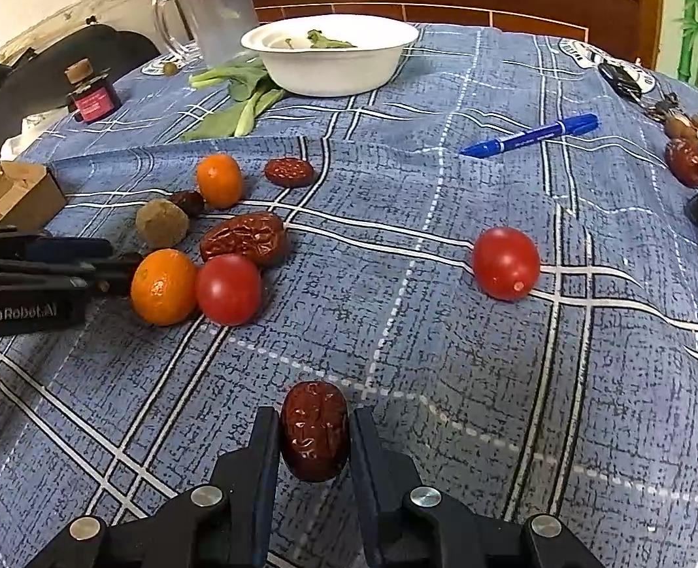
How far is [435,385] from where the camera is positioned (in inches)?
5.68

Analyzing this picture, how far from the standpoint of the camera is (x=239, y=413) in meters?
0.147

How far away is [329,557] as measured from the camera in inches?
4.21

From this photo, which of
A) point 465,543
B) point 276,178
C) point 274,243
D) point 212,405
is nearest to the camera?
point 465,543

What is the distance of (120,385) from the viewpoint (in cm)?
16.1

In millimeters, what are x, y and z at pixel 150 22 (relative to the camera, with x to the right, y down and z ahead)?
(-778, -1108, 1254)

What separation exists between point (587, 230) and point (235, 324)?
0.170 meters

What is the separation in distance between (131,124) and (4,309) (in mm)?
361

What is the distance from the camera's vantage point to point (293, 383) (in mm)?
153

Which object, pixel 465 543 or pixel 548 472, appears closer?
pixel 465 543

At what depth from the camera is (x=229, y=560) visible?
0.057 m

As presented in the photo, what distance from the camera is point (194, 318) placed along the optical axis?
18.2 cm

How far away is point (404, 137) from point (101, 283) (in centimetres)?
19.8

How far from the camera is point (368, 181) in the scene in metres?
0.234

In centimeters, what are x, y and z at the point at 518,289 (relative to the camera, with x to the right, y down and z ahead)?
(6.9, 0.1, 15.3)

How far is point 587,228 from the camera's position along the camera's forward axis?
0.611ft

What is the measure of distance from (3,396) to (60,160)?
0.890 ft

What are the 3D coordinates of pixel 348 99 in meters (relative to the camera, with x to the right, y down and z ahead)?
(0.002, -0.154, 0.310)

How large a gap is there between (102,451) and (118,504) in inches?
1.08

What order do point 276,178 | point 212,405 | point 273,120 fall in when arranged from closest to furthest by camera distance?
point 212,405, point 276,178, point 273,120

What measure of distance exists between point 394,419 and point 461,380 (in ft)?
0.098

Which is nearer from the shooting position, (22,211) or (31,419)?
(31,419)

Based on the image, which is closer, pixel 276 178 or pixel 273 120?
pixel 276 178
